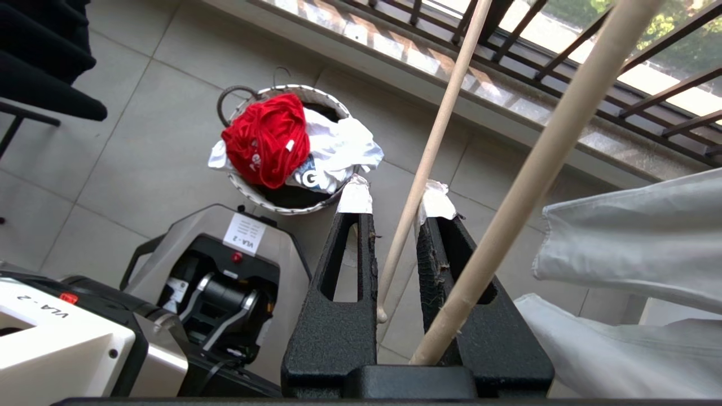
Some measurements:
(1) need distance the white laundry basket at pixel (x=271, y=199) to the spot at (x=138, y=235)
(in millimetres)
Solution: approx. 670 mm
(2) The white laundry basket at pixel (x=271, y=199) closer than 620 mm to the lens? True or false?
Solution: false
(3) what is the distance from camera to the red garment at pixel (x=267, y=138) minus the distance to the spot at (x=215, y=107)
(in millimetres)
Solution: approx. -460 mm
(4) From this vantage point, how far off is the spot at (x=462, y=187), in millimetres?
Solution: approx. 1349 mm
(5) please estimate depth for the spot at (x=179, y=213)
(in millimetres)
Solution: approx. 1386 mm
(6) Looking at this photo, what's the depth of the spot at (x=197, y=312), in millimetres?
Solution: approx. 1131 mm
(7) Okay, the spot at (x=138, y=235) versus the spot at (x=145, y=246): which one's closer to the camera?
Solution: the spot at (x=145, y=246)
